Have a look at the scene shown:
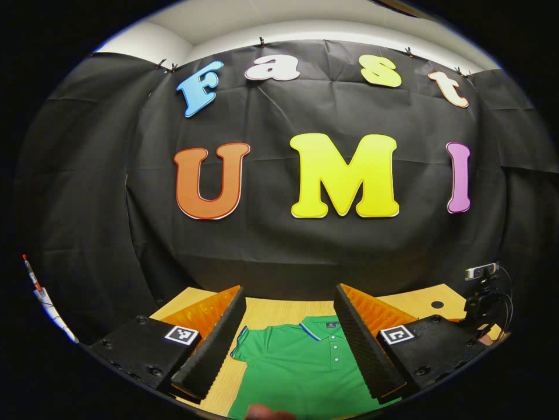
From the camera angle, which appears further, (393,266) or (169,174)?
(169,174)

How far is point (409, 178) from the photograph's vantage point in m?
0.471

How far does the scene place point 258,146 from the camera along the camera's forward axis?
0.575 meters

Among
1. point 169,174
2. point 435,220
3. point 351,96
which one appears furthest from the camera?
point 169,174

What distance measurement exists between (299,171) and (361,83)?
1.563ft

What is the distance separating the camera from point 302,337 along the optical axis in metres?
0.367

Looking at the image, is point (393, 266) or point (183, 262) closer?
point (393, 266)

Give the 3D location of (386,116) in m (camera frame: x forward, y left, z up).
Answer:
(0.487, -0.358, 0.369)

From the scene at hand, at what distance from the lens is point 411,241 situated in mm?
478

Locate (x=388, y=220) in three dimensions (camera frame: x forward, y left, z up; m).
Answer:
(0.489, -0.327, -0.033)

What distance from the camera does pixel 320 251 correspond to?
53.3 centimetres

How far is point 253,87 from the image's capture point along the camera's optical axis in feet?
1.853

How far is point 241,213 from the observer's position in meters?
0.576

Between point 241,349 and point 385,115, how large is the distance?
2.941 feet

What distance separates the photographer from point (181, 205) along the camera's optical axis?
0.609 metres

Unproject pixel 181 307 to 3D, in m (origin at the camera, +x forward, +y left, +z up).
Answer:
(0.479, 0.338, -0.364)

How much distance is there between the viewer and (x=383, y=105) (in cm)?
48.7

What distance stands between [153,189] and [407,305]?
40.18 inches

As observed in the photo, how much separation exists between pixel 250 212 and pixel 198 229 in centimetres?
20.4

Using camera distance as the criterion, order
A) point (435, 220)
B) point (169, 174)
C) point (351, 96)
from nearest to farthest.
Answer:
1. point (435, 220)
2. point (351, 96)
3. point (169, 174)

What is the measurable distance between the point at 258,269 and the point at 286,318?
201 millimetres

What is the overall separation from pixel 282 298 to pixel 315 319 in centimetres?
16.9
